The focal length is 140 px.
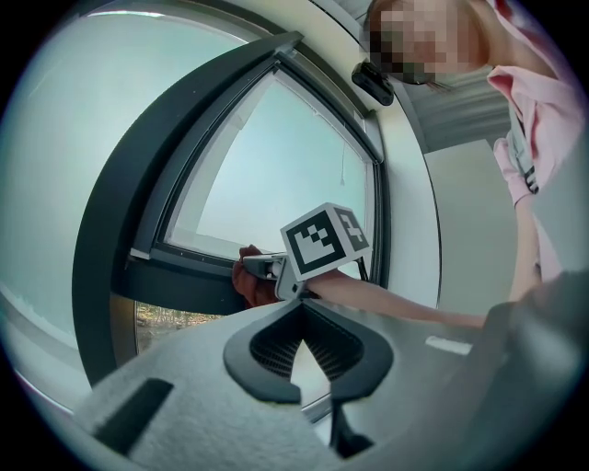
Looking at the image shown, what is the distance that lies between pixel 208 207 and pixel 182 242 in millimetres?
95

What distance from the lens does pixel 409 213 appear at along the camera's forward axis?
24.62 inches

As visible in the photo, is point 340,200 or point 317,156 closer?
point 317,156

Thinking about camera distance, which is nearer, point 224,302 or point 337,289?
point 337,289

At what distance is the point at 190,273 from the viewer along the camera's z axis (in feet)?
0.65

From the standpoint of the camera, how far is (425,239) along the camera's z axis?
534 mm

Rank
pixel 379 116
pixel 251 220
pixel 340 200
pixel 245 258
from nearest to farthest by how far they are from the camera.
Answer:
1. pixel 245 258
2. pixel 251 220
3. pixel 340 200
4. pixel 379 116

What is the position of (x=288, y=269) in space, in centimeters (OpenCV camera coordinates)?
(-1.1, 4.2, 16.1)

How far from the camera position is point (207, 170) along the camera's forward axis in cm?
28.0

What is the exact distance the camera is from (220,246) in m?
0.29

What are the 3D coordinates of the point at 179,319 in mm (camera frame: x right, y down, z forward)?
(-245, 179, 208)

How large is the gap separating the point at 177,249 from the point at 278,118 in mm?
516

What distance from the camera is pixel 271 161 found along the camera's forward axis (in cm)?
39.2

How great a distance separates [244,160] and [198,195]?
0.15 m

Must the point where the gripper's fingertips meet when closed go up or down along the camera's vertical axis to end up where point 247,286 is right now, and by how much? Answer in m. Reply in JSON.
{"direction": "down", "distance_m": 0.031}

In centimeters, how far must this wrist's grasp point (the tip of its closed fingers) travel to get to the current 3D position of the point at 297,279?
3.5

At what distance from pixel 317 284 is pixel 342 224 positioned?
77mm

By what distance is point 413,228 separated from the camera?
0.59m

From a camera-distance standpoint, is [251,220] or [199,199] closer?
[199,199]

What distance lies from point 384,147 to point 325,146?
0.61m

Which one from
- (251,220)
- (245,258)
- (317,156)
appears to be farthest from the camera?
(317,156)

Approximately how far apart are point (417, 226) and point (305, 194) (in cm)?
60.1

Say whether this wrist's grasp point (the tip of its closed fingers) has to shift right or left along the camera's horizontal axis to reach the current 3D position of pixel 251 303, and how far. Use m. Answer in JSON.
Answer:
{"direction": "left", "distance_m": 0.080}

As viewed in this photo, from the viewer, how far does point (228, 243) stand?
305mm

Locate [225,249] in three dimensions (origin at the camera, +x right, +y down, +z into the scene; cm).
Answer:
(-16.5, 3.8, 30.0)

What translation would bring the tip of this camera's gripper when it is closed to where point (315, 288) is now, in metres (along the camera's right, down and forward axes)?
(0.013, 0.013, 0.050)

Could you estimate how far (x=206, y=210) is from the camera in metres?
0.28
